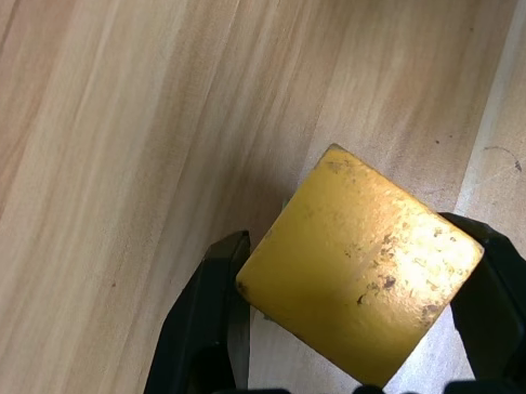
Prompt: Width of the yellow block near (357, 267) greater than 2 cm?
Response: Yep

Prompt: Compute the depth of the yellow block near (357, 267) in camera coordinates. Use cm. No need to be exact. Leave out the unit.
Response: 9

